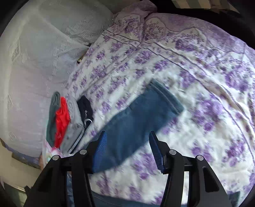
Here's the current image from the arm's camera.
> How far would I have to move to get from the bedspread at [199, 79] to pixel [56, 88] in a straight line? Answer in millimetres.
Just about 739 mm.
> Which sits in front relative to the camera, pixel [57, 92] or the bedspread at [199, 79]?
That would be the bedspread at [199, 79].
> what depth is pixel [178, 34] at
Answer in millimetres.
231 mm from the camera.
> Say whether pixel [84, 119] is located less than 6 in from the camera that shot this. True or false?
false
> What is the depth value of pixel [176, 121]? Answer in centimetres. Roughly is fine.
I'd estimate 18 cm.
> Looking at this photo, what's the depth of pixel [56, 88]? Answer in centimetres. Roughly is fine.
52 cm.
